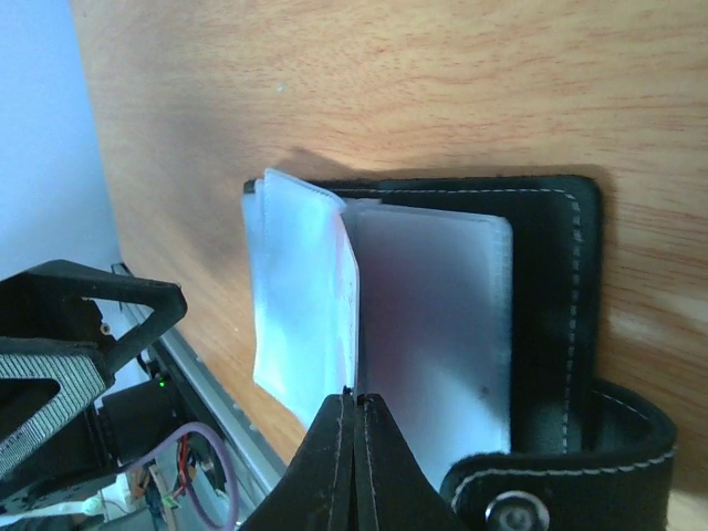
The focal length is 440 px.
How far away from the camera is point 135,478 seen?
74.5cm

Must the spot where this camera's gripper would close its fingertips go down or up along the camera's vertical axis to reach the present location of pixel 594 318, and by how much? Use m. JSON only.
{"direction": "up", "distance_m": 0.023}

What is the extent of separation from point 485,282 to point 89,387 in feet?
0.44

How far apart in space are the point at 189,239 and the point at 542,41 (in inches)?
10.47

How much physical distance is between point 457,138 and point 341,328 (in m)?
0.07

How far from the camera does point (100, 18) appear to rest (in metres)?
0.37

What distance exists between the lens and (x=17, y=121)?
51.9cm

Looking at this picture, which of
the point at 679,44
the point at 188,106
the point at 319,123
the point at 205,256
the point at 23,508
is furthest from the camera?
the point at 23,508

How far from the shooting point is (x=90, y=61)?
1.467ft

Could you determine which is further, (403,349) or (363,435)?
(403,349)

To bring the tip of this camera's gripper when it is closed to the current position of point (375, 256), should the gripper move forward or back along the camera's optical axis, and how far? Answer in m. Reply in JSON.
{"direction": "forward", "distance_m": 0.030}

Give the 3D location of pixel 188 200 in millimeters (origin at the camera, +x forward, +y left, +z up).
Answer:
(284, 106, 40)

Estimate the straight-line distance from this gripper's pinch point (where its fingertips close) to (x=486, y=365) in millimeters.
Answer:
33

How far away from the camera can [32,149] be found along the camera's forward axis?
53.5 cm

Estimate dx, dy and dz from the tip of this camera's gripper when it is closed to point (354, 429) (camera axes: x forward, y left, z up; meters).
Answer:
(-0.019, 0.000, 0.004)

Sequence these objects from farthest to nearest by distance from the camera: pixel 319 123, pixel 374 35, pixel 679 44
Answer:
1. pixel 319 123
2. pixel 374 35
3. pixel 679 44

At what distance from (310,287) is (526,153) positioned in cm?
9.0

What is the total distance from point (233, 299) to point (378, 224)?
15.7 cm

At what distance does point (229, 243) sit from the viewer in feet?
0.79

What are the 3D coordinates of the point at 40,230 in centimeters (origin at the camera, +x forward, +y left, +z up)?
(56.9, 41.0, 4.2)

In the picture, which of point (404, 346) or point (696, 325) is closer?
point (696, 325)

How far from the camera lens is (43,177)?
0.55 meters

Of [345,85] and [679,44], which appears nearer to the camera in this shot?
[679,44]

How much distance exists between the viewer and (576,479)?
0.212 ft

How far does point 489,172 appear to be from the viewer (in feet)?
0.32

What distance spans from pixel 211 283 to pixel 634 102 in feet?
0.83

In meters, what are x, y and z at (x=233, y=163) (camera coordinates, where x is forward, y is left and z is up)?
(0.210, 0.057, 0.048)
